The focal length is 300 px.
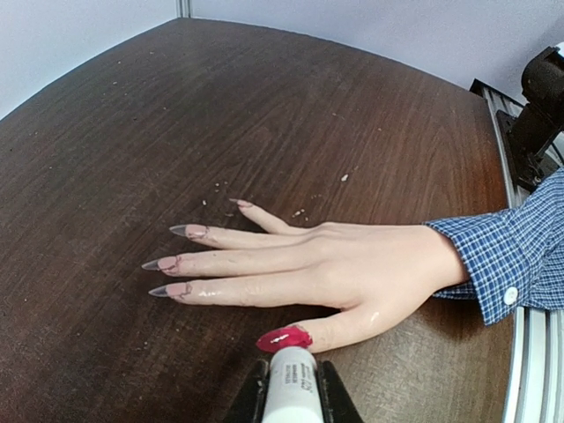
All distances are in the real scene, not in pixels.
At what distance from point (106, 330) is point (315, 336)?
0.449ft

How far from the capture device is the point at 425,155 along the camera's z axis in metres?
0.30

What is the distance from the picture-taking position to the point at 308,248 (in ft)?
0.57

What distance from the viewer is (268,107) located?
325 millimetres

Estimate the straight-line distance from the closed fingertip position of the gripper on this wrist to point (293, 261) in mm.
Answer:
84

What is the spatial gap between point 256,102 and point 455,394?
1.128 ft

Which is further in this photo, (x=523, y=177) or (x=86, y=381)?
(x=523, y=177)

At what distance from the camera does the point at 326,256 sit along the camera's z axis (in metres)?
0.17

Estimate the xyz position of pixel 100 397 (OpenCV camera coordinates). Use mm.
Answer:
(-116, 109, 135)

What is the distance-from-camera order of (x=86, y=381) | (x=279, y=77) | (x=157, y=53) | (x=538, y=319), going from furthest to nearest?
(x=157, y=53) > (x=279, y=77) > (x=538, y=319) > (x=86, y=381)

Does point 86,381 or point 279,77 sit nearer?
point 86,381

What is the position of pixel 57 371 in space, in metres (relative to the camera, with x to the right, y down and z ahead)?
(-0.154, 0.100, 0.137)

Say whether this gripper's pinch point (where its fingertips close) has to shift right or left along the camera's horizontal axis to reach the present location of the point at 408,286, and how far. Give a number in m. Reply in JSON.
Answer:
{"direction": "right", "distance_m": 0.069}

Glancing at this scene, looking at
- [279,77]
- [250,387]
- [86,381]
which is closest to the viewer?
[250,387]

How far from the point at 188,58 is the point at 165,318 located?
40.4 cm

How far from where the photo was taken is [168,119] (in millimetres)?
299

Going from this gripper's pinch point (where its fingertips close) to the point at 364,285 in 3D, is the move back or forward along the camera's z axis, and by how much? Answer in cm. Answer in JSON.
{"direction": "forward", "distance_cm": 6.8}

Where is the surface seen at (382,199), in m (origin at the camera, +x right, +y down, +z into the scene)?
(0.081, -0.018, 0.253)

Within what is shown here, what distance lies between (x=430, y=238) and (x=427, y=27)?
1.596 ft

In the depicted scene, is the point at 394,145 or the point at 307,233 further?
the point at 394,145

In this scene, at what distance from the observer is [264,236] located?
0.19m

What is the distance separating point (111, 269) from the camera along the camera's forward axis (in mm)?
188

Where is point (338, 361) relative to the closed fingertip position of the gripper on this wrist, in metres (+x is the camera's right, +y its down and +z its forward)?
(0.029, 0.034, 0.074)

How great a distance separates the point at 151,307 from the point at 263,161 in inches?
6.25

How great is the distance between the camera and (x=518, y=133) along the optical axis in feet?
1.05

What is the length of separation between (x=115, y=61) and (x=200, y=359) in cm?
50.3

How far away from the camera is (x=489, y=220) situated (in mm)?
180
